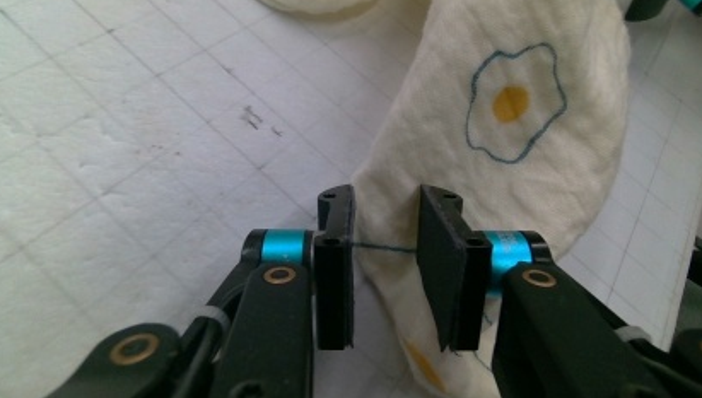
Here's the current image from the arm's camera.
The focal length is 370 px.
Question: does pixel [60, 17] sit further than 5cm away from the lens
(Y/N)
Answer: Y

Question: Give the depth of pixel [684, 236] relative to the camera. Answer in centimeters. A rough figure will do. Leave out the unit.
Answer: 16

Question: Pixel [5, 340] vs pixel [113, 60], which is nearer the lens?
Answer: pixel [5, 340]

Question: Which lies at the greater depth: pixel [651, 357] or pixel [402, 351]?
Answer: pixel [402, 351]

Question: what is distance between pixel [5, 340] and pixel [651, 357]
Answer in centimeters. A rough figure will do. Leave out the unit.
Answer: 13

